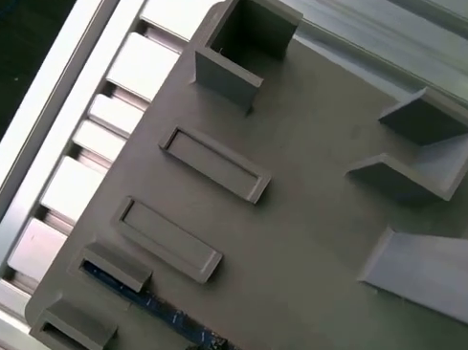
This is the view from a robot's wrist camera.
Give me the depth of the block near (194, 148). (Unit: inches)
~7.6 in
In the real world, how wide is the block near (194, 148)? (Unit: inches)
~0.7 in
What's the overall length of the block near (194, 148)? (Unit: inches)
~2.2 in
